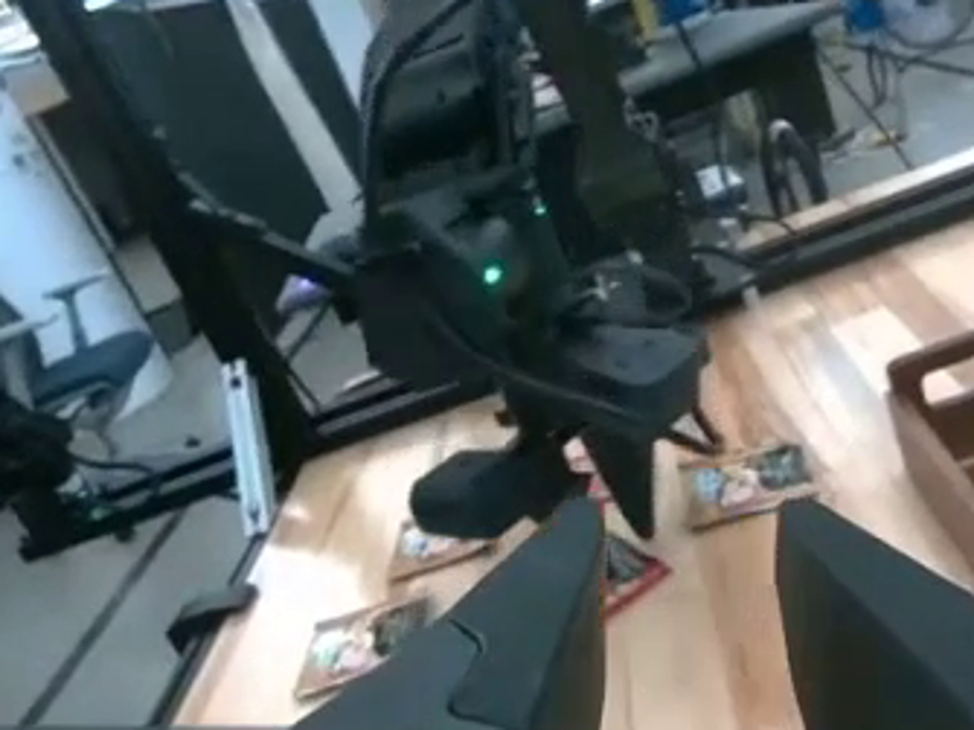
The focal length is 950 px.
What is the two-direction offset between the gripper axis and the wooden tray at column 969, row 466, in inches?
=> Right: 5.8 in, down: 4.9 in
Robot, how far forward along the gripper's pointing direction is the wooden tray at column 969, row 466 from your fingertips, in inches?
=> Approximately 10.6 in
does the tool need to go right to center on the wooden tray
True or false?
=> True
